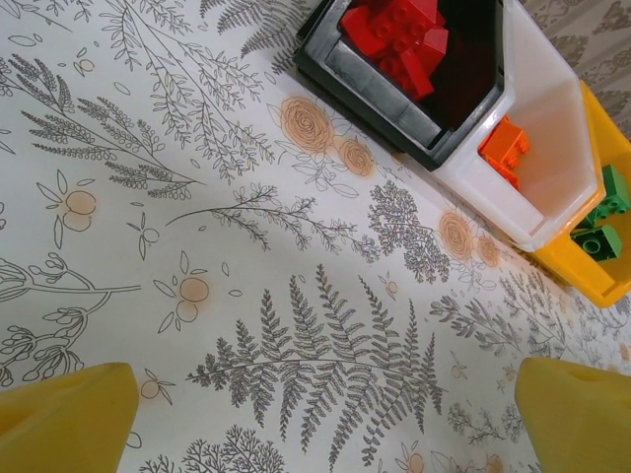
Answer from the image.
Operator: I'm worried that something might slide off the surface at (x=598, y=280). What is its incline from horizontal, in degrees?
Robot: 42°
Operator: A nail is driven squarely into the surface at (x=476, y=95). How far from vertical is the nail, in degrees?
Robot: 84°
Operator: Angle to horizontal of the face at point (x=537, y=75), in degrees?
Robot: 89°
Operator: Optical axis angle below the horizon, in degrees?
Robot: 50°
